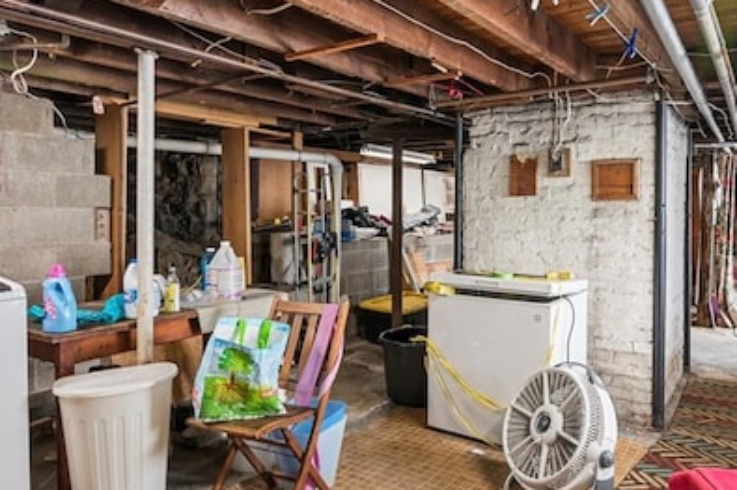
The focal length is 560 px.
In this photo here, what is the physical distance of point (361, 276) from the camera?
6300 mm

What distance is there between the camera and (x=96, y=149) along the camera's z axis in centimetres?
407

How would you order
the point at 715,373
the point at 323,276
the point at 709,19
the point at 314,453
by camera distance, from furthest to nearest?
the point at 323,276 → the point at 715,373 → the point at 314,453 → the point at 709,19

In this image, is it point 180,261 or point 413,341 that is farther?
point 180,261

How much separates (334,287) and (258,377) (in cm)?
320

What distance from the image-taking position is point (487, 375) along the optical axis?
127 inches

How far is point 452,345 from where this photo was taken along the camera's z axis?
3.38 meters

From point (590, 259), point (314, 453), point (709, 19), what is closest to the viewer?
point (709, 19)

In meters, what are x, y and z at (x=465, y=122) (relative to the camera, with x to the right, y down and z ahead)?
(0.79, -0.99, 4.33)

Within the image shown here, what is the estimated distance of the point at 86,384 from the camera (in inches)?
90.6

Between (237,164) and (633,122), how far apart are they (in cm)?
306

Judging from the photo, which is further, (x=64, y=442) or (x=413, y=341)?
(x=413, y=341)

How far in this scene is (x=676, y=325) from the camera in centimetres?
422

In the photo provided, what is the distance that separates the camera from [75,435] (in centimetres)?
227

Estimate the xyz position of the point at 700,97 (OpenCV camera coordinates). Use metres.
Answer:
(1.88, -0.84, 2.93)

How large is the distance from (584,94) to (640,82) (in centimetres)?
46

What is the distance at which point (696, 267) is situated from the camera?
6266 millimetres

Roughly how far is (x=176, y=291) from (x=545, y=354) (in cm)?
197

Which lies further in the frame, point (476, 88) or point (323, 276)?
point (323, 276)

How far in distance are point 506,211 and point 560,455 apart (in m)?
2.01

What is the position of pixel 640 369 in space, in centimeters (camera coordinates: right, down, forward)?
(176, 80, 348)

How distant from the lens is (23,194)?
11.3 ft

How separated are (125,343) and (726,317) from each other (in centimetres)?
661
